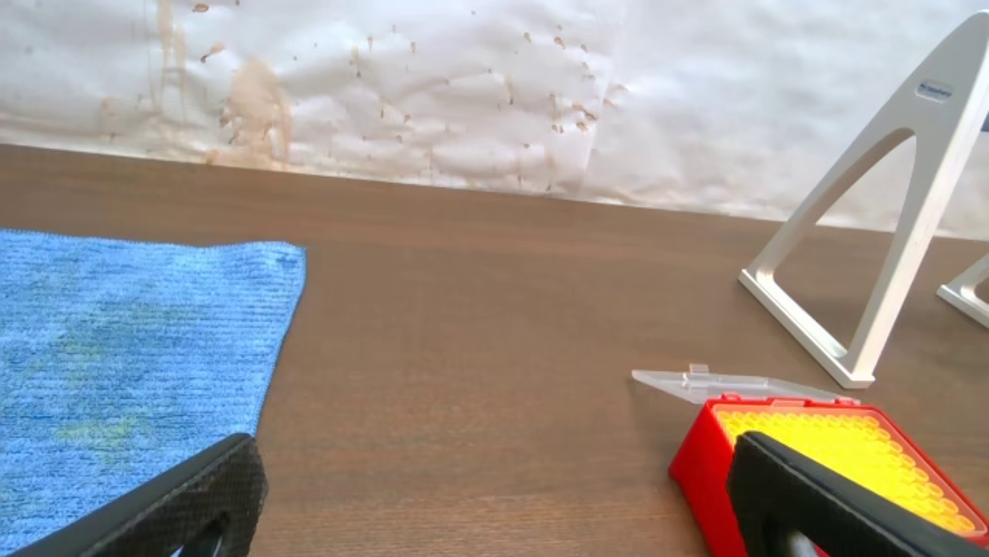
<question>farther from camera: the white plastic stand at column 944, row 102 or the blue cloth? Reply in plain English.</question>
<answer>Between the white plastic stand at column 944, row 102 and the blue cloth, the greater distance from the camera belongs to the white plastic stand.</answer>
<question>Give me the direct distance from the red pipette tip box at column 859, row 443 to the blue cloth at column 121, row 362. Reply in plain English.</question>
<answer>From the red pipette tip box at column 859, row 443 to the blue cloth at column 121, row 362 it is 43.8 centimeters.</answer>
